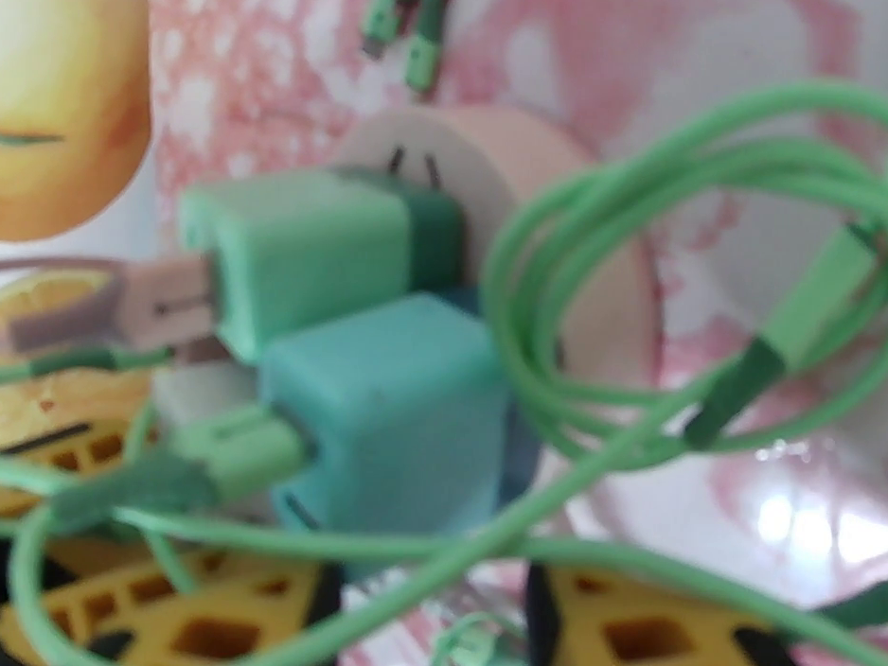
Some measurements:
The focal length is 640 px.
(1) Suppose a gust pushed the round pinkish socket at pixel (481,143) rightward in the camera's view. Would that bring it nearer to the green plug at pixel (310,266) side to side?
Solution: No.
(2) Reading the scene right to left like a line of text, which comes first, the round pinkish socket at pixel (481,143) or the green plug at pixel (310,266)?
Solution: The round pinkish socket.
